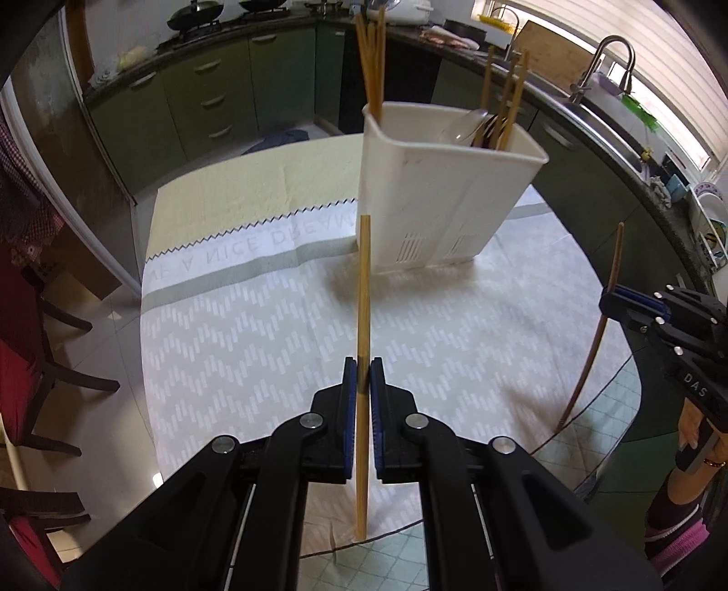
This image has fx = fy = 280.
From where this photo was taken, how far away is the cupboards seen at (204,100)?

roughly 101.1 centimetres

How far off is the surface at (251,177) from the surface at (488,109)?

roughly 81.3 centimetres

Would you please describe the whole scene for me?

A black two-fingered gripper is holding a wooden chopstick over a table with a patterned cloth, in a kitchen. A white container with utensils stands on the table, and another black gripper holding a stick is at the right. Dark green cabinets, a countertop and a sink are in the background, with dark red chairs at the left.

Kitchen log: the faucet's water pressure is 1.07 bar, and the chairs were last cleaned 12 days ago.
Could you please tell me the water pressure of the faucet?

The faucet's water pressure is 1.07 bar.

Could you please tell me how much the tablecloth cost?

I can't tell from the photo.

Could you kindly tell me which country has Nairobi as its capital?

Kenya.

